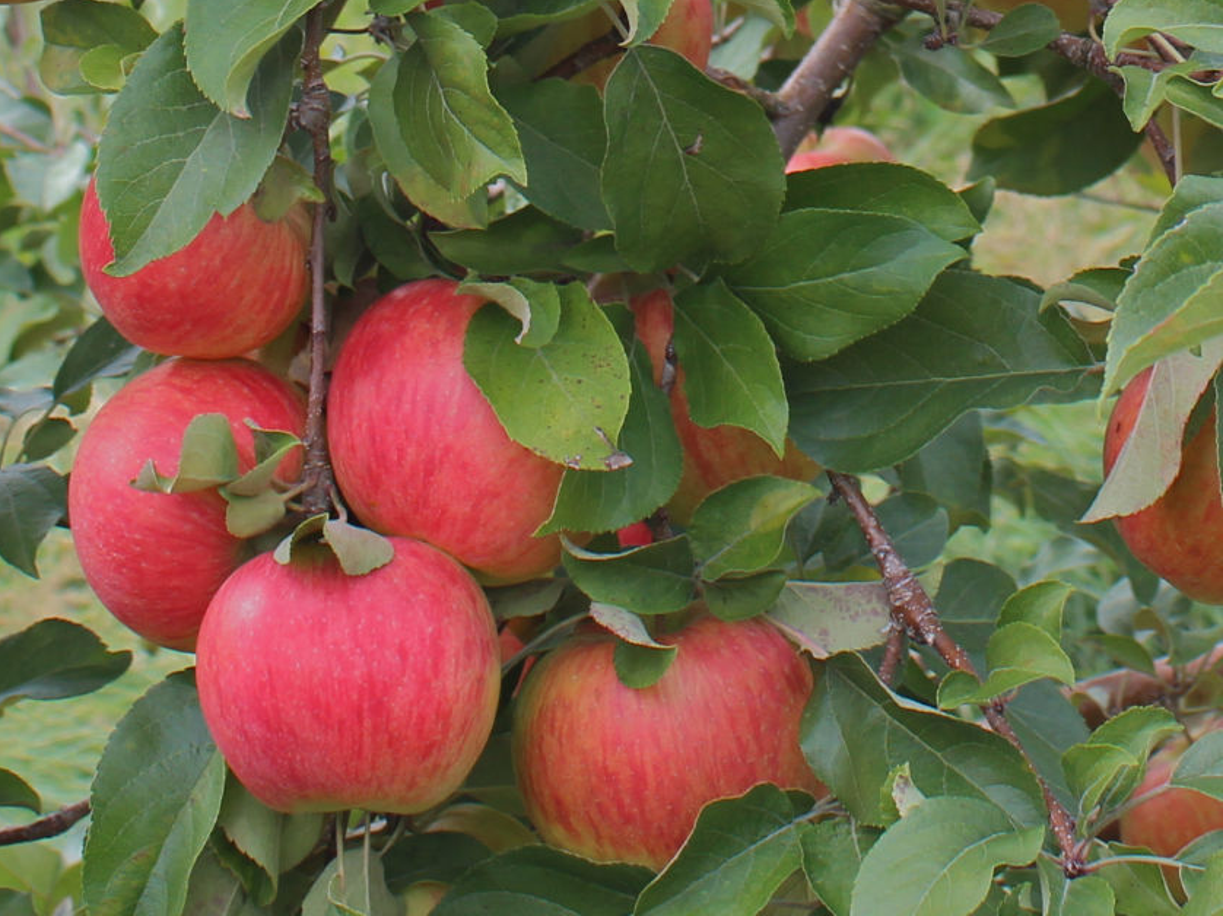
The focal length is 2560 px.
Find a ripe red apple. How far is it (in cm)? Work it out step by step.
Position in the image: (350, 680)
Endpoints: (196, 680), (496, 677)
Span in the image = sqrt((496 - 196)^2 + (680 - 677)^2) = 300 px
Physical span: about 7.3 cm
Depth = focal length * physical span / span in the image = 2560 * 7.3 / 300 = 62.3 cm
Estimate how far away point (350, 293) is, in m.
0.720
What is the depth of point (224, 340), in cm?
67.6
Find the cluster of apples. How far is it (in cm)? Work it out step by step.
Position in the image: (419, 611)
Endpoints: (80, 244), (699, 804)
Span in the image = sqrt((699 - 80)^2 + (804 - 244)^2) = 835 px
Physical span: about 21.1 cm
Depth = focal length * physical span / span in the image = 2560 * 21.1 / 835 = 64.7 cm
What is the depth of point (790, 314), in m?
0.661
